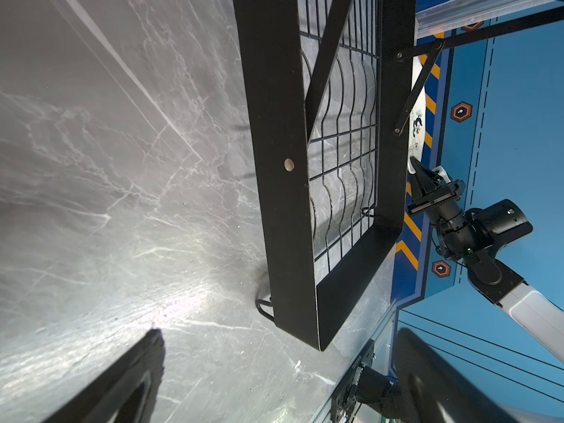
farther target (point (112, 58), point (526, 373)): point (526, 373)
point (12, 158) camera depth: 4.2 inches
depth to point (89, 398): 2.4 inches
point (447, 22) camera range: 23.0 inches
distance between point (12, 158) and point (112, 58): 2.7 inches
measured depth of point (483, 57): 22.2 inches
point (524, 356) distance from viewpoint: 22.9 inches
